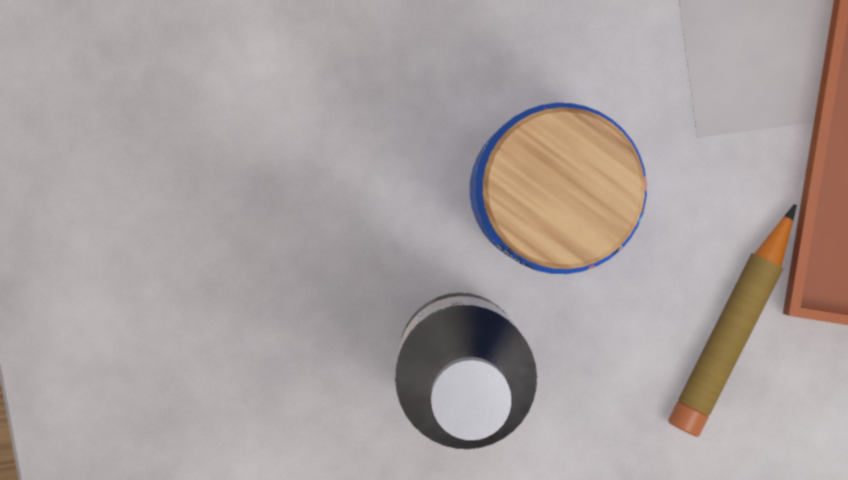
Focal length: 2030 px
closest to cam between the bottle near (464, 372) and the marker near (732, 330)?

bottle

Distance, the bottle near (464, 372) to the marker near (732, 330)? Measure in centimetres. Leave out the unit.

25

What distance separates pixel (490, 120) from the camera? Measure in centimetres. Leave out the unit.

99

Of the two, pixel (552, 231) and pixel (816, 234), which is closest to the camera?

pixel (552, 231)

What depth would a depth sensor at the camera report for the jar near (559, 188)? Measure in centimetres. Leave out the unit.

85

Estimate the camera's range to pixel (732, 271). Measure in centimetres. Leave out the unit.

99

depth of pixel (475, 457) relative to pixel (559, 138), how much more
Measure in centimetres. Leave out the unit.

14

